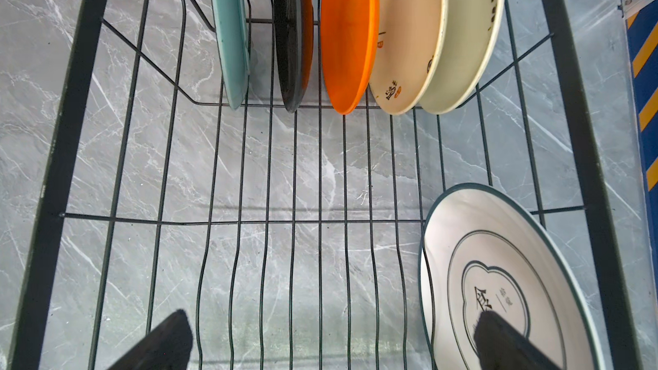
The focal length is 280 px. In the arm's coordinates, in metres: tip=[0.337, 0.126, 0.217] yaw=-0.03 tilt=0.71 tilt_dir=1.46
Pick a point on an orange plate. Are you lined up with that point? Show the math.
Orange plate: pixel (348, 15)
Spot straight below the gripper: (322, 267)
Error right in the image ≈ 0.023 m
Error up in the image ≈ 0.220 m
Image right, in the arm's axes = (cos(yaw), sin(yaw)) = (cos(-0.03), sin(-0.03)) = (1.000, -0.030)
Image up, in the arm's axes = (-sin(yaw), cos(yaw)) = (0.030, 1.000)
Move = error right × image right + error up × image up = 0.023 × (1.000, -0.030) + 0.220 × (0.030, 1.000) = (0.030, 0.219) m
Goal = tip + move = (0.337, 0.126) + (0.030, 0.219) = (0.367, 0.345) m
Distance to move = √(0.030² + 0.219²) = 0.221 m
Lined up (within 0.02 m)? 0.221 ≥ 0.02, so no
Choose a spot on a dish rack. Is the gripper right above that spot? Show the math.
Dish rack: pixel (337, 358)
Spot straight below the gripper: (322, 267)
Error right in the image ≈ 0.015 m
Error up in the image ≈ -0.080 m
Image right, in the arm's axes = (cos(yaw), sin(yaw)) = (cos(-0.03), sin(-0.03)) = (1.000, -0.030)
Image up, in the arm's axes = (-sin(yaw), cos(yaw)) = (0.030, 1.000)
Move = error right × image right + error up × image up = 0.015 × (1.000, -0.030) + (-0.080) × (0.030, 1.000) = (0.013, -0.080) m
Goal = tip + move = (0.337, 0.126) + (0.013, -0.080) = (0.350, 0.046) m
Distance to move = √(0.013² + (-0.080)²) = 0.081 m
Lined up (within 0.02 m)? 0.081 ≥ 0.02, so no
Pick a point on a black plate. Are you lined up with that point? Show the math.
Black plate: pixel (295, 36)
Spot straight below the gripper: (322, 267)
Error right in the image ≈ -0.022 m
Error up in the image ≈ 0.164 m
Image right, in the arm's axes = (cos(yaw), sin(yaw)) = (cos(-0.03), sin(-0.03)) = (1.000, -0.030)
Image up, in the arm's axes = (-sin(yaw), cos(yaw)) = (0.030, 1.000)
Move = error right × image right + error up × image up = -0.022 × (1.000, -0.030) + 0.164 × (0.030, 1.000) = (-0.017, 0.165) m
Goal = tip + move = (0.337, 0.126) + (-0.017, 0.165) = (0.320, 0.291) m
Distance to move = √((-0.017)² + 0.165²) = 0.166 m
Lined up (within 0.02 m)? 0.166 ≥ 0.02, so no
